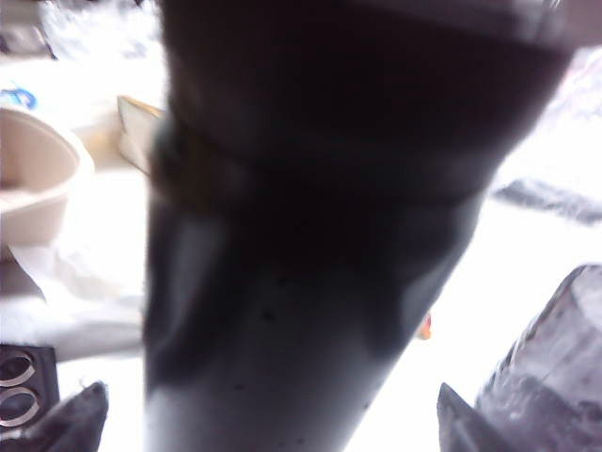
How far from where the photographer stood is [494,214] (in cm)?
44.4

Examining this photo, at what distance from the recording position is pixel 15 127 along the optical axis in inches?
10.42

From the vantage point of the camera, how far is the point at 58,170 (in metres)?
0.258

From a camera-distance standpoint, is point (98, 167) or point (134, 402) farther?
point (98, 167)

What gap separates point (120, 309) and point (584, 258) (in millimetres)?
419

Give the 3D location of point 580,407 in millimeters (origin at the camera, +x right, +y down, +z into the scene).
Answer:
(118, 78, 186)

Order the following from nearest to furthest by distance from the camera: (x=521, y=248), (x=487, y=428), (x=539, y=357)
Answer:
(x=487, y=428) → (x=539, y=357) → (x=521, y=248)

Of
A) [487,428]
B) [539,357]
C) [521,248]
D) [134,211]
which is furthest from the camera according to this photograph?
[521,248]

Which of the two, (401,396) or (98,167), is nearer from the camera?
(401,396)

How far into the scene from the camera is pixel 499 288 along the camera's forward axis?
349 millimetres

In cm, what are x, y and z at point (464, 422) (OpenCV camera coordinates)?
(3.2, 4.0, 8.8)

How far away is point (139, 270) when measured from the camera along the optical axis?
231 millimetres

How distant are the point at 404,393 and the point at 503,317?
121 millimetres

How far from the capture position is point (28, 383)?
7.34 inches

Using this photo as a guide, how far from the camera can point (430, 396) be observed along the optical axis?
0.248m

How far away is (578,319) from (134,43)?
339 millimetres

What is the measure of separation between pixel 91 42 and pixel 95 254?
0.574 ft

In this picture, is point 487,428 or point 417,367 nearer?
point 487,428

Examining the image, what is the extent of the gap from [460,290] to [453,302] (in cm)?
1.8

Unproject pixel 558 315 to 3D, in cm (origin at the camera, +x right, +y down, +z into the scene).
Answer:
(11.1, 4.0, 19.2)

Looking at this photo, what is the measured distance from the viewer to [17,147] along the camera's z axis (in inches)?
10.58

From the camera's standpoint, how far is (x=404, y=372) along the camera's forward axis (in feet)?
0.844

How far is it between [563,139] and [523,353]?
0.921 feet
